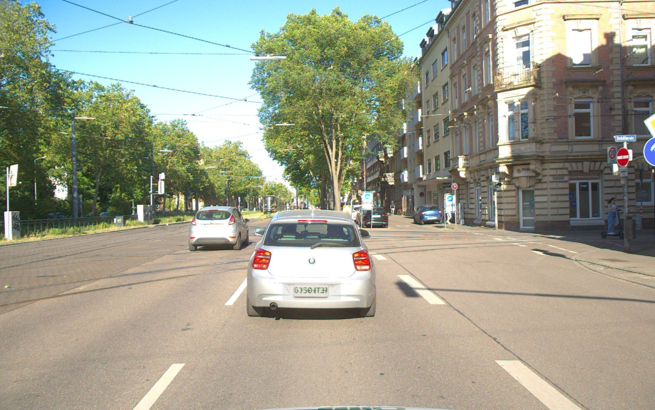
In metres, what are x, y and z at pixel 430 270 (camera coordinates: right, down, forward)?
(2.24, 1.50, 12.62)

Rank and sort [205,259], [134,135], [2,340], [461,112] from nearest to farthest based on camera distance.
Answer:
[2,340] < [205,259] < [461,112] < [134,135]

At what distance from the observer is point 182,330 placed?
677cm

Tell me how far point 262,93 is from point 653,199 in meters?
31.0

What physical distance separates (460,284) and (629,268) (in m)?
5.45

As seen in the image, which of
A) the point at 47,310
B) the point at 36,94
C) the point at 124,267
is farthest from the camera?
the point at 36,94

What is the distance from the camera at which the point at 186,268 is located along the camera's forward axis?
519 inches

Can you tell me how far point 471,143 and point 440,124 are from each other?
32.6 feet

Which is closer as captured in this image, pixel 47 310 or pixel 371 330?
pixel 371 330

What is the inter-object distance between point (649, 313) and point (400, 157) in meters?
65.0

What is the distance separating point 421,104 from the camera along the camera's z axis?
186 ft

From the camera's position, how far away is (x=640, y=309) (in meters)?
8.41

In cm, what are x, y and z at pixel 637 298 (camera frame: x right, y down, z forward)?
(517, 156, 934)

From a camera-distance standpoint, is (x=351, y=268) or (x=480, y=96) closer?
(x=351, y=268)

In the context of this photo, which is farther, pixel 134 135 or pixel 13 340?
pixel 134 135

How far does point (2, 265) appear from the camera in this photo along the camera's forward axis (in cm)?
1476

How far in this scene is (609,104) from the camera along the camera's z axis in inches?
1215

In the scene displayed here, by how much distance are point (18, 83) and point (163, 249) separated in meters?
33.5

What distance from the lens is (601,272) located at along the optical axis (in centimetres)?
1275

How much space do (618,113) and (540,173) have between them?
539cm

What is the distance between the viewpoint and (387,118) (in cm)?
5168

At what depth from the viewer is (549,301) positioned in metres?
8.91

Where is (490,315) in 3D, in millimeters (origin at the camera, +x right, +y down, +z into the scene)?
(2196, 1516, 7680)
